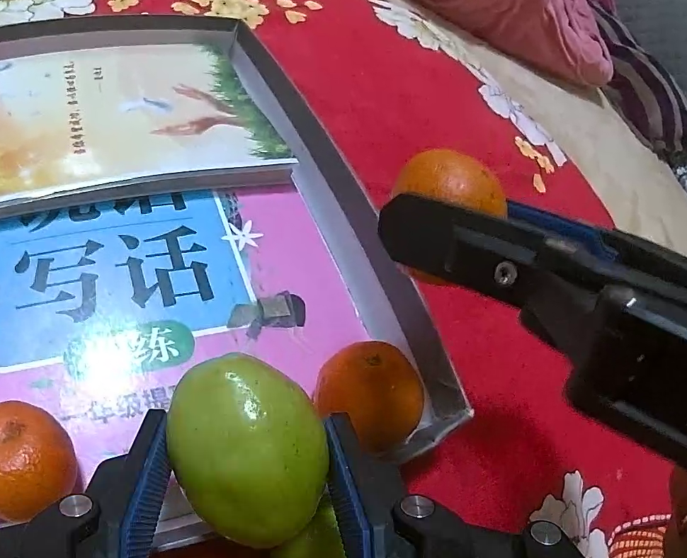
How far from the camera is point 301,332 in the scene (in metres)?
0.189

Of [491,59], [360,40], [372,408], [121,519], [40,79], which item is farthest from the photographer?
[491,59]

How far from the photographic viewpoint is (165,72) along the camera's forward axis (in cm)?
24.0

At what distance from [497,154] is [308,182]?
0.193m

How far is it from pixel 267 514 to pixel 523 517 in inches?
6.19

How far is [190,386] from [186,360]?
0.063 meters

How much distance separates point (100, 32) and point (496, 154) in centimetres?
31.5

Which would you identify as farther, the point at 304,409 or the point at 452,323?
the point at 452,323

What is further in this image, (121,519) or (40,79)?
(40,79)

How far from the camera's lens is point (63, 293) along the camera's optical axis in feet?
0.487

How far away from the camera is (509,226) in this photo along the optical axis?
93mm

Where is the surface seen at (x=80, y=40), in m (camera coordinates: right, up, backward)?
(-0.164, 0.167, -0.222)

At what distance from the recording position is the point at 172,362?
0.155m

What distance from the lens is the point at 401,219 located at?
111mm

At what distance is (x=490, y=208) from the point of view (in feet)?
0.388

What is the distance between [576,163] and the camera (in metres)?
0.456

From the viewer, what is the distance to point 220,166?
0.204 meters

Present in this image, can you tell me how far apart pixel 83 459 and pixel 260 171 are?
15.9 cm

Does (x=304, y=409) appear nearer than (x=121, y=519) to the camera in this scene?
No

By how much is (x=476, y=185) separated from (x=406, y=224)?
26 mm

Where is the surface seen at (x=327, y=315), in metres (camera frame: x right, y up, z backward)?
(-0.007, -0.017, -0.200)

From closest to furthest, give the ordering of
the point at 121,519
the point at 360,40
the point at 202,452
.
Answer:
the point at 121,519 → the point at 202,452 → the point at 360,40

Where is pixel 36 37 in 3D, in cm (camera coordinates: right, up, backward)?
(-18.9, 16.7, -20.2)
